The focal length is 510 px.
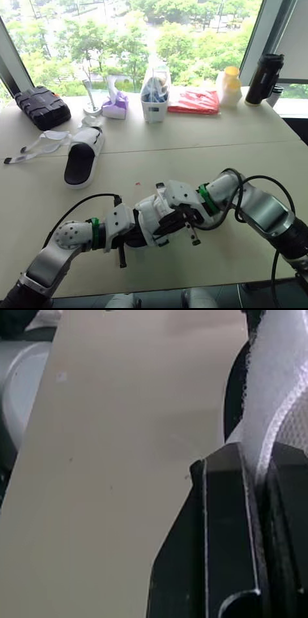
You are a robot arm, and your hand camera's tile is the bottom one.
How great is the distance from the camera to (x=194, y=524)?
0.235 feet

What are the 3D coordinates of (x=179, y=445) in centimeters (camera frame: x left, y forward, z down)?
(-0.9, 16.7, -0.6)

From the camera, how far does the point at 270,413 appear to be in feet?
0.25

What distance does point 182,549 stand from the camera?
68 mm

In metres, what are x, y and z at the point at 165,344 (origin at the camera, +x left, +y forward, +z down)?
(-0.004, 0.183, -0.043)

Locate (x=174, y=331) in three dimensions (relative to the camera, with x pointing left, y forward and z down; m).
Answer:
(-0.008, 0.185, -0.049)

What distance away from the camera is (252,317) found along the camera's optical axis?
12.9 cm

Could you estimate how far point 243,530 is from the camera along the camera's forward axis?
0.07 m

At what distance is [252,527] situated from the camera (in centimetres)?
7.0

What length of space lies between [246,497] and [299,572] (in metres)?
0.02

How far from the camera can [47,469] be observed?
7.03 inches

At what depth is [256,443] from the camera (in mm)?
87

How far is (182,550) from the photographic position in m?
0.07
